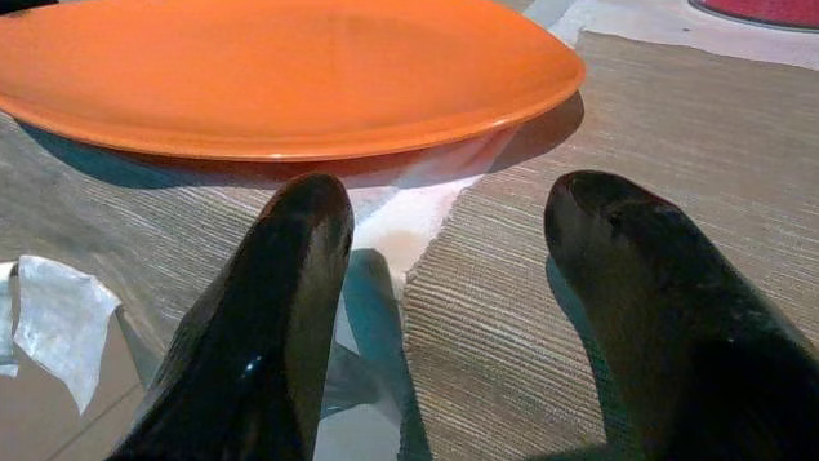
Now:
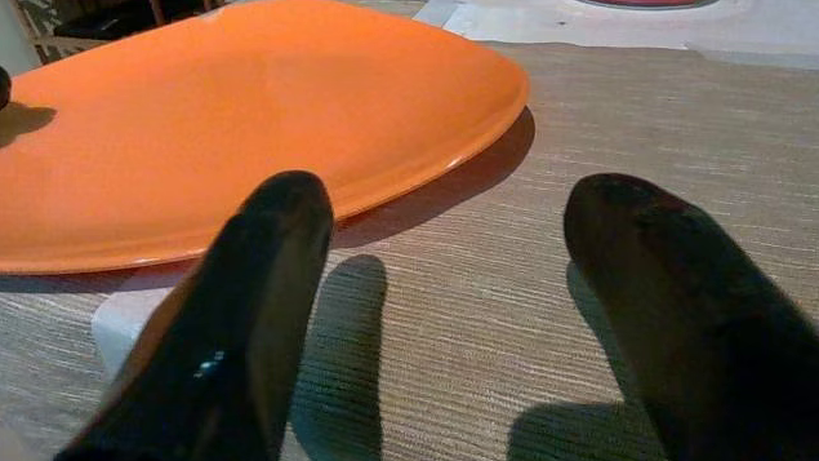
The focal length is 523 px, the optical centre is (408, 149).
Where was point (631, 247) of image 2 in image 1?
on the gripper
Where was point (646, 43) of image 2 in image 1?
[781, 60]
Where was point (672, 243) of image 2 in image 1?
on the gripper
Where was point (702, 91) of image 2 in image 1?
out of view
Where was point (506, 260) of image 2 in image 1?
hidden
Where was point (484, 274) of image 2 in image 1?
hidden
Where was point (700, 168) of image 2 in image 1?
out of view
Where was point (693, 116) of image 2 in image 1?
out of view
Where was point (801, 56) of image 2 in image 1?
out of view
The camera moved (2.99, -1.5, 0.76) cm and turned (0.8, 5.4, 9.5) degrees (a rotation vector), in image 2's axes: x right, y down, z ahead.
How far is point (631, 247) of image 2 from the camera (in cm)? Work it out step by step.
In image 1: it moves with the camera, so can't triangulate
Depth by eye: about 7.9 cm
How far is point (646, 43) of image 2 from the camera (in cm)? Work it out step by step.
In image 1: (781, 60)
Lens distortion: small
Corrected for the turn = (781, 60) rotated by (-0.8, -5.4, -9.5) degrees = (693, 20)
Parallax in x = 693 - 646 = 47 px
Pixels from centre = 693 - 408 = 285 px
Depth = (focal length * move right - pixels from centre * move ahead) / parallax = (523 * 2.99 - 285 * 0.76) / 47 = (1563.77 - 216.6) / 47 = 1347.17 / 47 = 28.7 cm
